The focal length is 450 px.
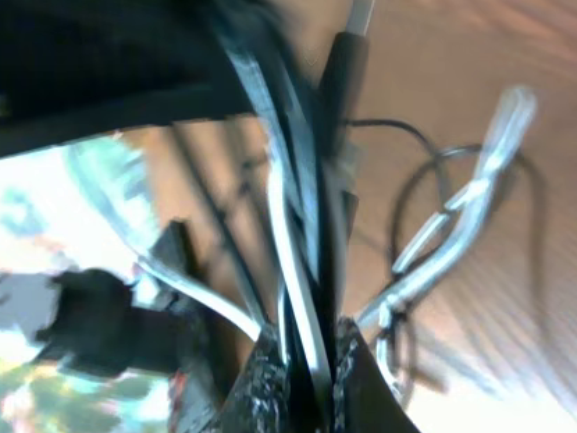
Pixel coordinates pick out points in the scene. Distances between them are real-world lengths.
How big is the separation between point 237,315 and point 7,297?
0.204m

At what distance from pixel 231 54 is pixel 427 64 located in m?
0.344

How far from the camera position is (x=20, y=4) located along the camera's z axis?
8.1 centimetres

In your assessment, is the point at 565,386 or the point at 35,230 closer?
the point at 565,386

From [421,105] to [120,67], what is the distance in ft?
1.070

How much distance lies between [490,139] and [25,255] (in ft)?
3.184

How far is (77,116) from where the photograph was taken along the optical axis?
0.098 metres

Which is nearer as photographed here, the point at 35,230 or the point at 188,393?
the point at 188,393

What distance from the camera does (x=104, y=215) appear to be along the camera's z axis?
0.983m

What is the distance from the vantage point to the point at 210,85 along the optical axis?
0.092 metres

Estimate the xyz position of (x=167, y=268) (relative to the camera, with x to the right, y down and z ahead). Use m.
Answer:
(-0.148, 0.063, 0.557)

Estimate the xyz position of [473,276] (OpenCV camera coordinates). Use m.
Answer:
(0.121, 0.039, 0.292)

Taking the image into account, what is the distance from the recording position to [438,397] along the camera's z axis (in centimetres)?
28.3

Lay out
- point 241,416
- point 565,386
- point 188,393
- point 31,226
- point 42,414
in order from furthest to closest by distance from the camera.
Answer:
point 42,414, point 31,226, point 188,393, point 565,386, point 241,416

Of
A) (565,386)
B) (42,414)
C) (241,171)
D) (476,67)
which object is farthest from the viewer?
(42,414)

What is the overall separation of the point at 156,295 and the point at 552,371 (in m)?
0.421

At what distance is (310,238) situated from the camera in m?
0.087

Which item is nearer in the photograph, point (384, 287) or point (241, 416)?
point (241, 416)

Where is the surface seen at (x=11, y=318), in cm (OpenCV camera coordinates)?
(-21.9, 8.0, 36.1)

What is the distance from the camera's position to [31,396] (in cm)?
124.3

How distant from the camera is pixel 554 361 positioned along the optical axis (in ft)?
0.792

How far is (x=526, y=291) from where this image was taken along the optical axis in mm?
264

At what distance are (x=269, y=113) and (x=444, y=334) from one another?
0.822ft
